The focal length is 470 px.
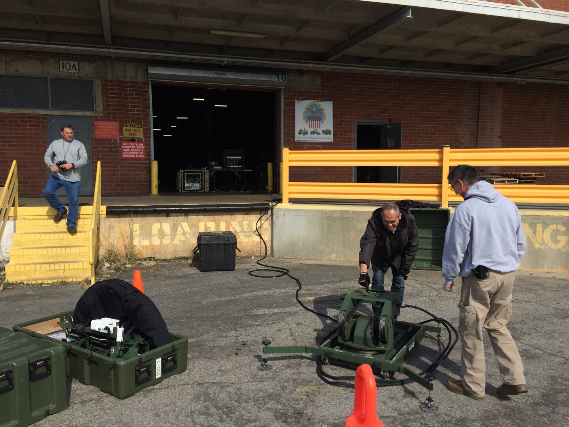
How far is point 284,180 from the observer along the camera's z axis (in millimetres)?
9852

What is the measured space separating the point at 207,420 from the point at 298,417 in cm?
71

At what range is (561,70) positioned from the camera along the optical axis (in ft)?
47.9

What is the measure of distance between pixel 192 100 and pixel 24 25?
645 inches

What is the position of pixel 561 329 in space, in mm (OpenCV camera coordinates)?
(3366, 1415, 5707)

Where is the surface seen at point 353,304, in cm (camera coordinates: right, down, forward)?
(70, 93, 478)

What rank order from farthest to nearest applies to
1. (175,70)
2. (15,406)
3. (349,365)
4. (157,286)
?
1. (175,70)
2. (157,286)
3. (349,365)
4. (15,406)

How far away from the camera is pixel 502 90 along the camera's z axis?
1527 cm

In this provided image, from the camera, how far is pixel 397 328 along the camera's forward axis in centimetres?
516

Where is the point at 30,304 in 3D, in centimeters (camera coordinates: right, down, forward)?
(-361, 129, 666)

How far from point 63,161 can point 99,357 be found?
510 centimetres

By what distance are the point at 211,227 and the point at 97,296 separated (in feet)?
16.3

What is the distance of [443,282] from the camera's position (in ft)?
26.3

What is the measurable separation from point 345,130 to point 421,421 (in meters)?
11.3

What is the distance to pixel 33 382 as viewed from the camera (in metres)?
3.57

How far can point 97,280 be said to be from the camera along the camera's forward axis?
26.0 ft

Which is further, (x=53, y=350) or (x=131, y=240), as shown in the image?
(x=131, y=240)

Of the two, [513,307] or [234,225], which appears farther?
[234,225]

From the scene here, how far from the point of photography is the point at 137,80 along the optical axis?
1226 centimetres

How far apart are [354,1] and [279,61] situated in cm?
346

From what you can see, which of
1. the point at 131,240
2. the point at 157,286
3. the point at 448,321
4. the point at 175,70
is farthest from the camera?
the point at 175,70

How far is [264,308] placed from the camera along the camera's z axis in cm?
651

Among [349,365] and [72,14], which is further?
[72,14]
